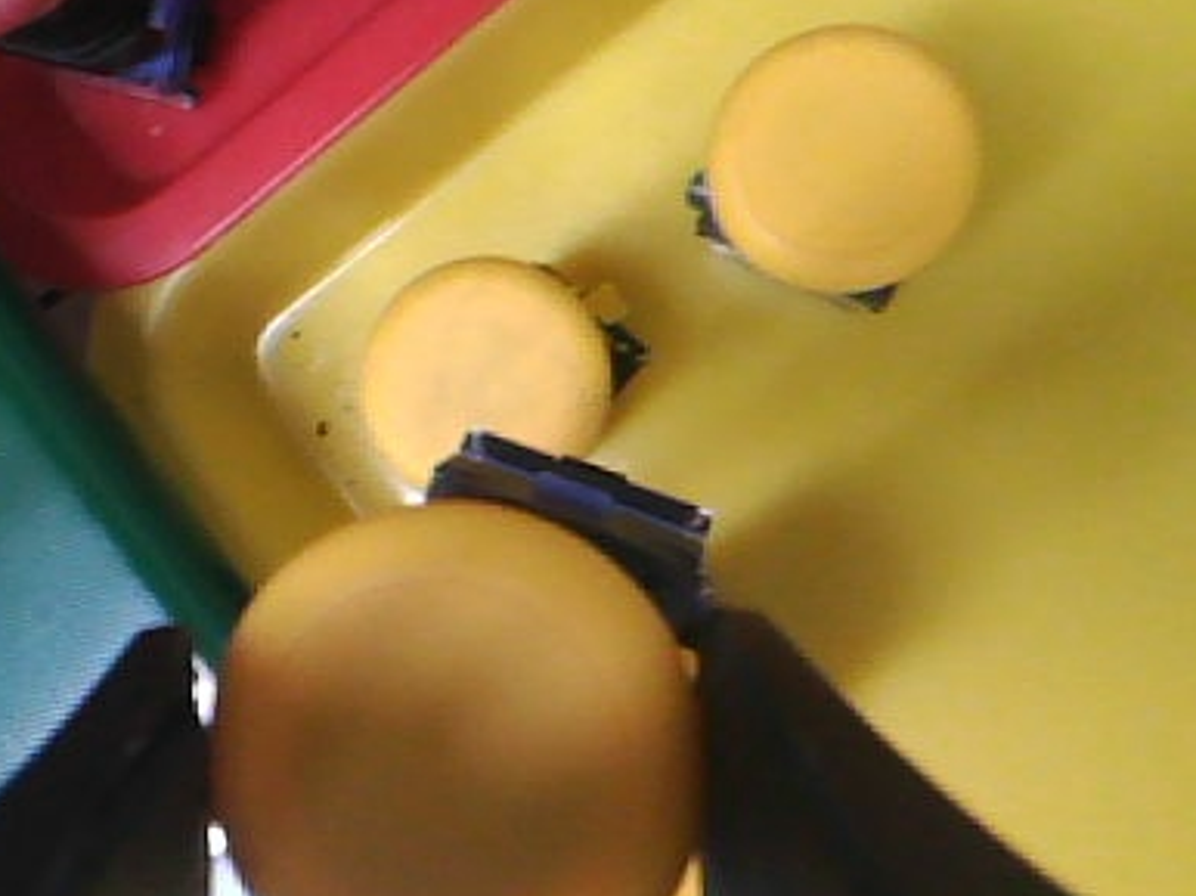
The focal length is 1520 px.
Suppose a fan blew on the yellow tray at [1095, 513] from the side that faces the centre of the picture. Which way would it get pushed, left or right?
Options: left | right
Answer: right
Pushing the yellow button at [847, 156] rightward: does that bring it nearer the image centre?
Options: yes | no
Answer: no
